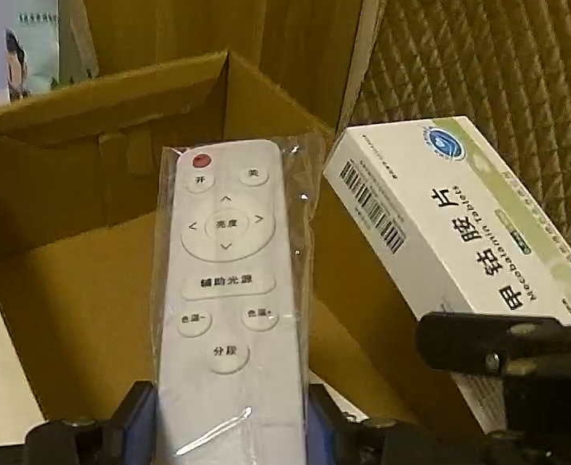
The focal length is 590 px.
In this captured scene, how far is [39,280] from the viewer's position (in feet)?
1.321

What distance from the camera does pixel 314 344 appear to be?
399mm

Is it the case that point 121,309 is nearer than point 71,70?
Yes

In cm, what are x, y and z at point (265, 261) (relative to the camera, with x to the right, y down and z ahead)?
(-0.6, 0.9, 17.5)

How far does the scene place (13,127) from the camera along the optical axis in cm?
35.0

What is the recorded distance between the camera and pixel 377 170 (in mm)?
203

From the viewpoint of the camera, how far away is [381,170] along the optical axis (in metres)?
0.203

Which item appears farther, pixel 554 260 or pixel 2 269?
pixel 2 269

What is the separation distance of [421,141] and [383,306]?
167 millimetres

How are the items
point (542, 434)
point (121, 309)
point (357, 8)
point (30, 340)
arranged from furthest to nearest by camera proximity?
point (357, 8) > point (121, 309) > point (30, 340) > point (542, 434)

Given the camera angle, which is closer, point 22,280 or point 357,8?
point 22,280

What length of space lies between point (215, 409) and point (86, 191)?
313mm

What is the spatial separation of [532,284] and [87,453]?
0.155 metres

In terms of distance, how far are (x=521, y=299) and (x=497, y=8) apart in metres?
0.590

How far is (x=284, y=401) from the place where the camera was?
14.5 cm

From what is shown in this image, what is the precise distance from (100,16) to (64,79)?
0.236 m

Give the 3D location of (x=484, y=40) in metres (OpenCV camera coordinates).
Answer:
(0.253, -0.241, 0.693)

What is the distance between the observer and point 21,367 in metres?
0.339

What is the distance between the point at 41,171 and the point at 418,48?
56.2 centimetres

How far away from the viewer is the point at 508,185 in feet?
0.736

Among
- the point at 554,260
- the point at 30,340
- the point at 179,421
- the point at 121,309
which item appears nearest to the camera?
the point at 179,421

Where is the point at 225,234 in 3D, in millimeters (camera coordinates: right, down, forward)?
(-18, 1, 182)

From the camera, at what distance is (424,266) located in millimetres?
191
